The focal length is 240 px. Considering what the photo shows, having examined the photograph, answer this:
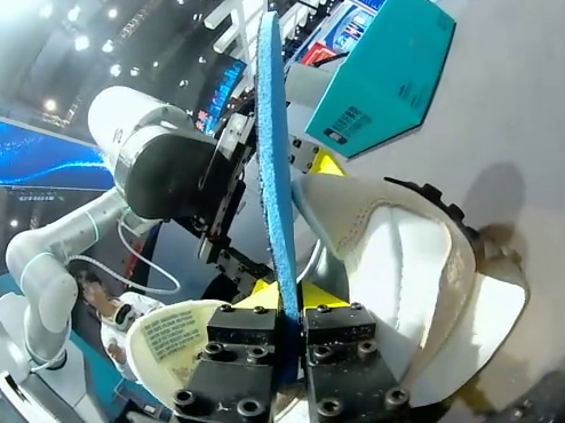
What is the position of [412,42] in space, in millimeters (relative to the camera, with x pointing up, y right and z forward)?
(264, 205, 274)

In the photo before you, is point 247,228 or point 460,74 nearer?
point 460,74

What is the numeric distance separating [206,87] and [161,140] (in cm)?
707.8

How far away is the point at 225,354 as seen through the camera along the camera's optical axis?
69 mm

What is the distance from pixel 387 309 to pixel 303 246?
1.597ft

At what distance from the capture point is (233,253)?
0.20m

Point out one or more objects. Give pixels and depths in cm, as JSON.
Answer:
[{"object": "sneaker", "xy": [406, 264], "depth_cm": 7.9}, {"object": "blue-edged insole", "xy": [276, 151], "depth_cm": 7.7}]

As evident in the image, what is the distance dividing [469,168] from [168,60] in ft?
21.79

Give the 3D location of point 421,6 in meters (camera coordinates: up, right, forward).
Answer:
(0.375, 0.254, 0.268)

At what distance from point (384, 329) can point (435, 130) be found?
0.26m

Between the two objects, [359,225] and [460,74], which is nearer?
[359,225]

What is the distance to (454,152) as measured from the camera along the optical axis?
0.609ft

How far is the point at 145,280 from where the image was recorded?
8.738 ft

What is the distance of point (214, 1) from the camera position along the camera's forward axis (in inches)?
167.74

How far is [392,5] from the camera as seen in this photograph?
266 millimetres

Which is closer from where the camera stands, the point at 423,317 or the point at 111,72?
the point at 423,317

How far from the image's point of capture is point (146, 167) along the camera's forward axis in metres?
0.14

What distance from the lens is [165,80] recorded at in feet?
16.68
